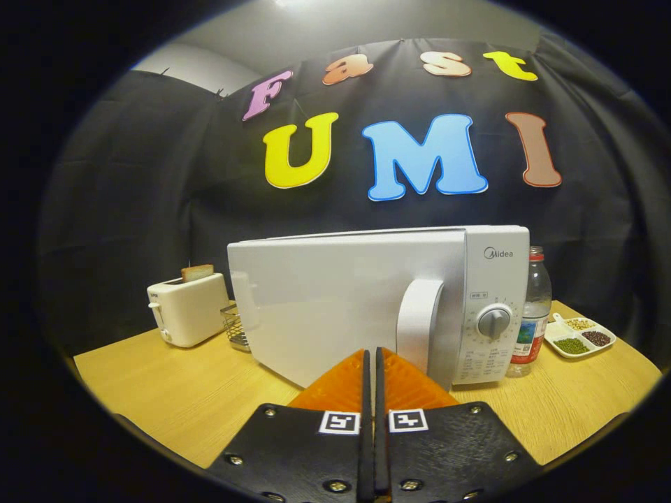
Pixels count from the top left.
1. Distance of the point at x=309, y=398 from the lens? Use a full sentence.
The scene depth at the point at x=309, y=398 is 80 millimeters.
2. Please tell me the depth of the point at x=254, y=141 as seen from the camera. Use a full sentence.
Measured from the camera, the point at x=254, y=141 is 775 millimeters away.
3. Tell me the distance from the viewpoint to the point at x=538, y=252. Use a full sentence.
The point at x=538, y=252 lies at roughly 198 millimeters from the camera.
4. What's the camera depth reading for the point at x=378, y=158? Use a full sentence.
The distance between the lens and the point at x=378, y=158 is 597 millimeters.
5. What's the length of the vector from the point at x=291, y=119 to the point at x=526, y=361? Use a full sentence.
The direct distance between the point at x=291, y=119 and the point at x=526, y=361 works out to 1003 millimeters.
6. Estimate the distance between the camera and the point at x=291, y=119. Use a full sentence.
In this image, the depth of the point at x=291, y=119 is roughly 714 millimeters.
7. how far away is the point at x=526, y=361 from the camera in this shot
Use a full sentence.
The distance between the lens and the point at x=526, y=361 is 194 millimeters.
